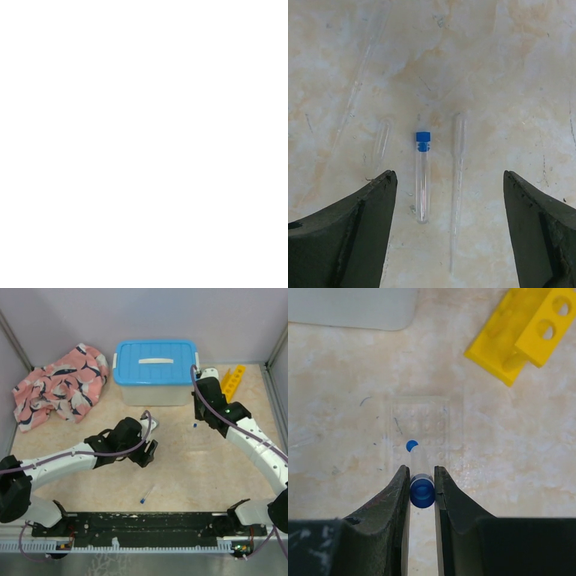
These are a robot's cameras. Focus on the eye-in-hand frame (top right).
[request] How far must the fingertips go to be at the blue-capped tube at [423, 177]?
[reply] approx. 4 in
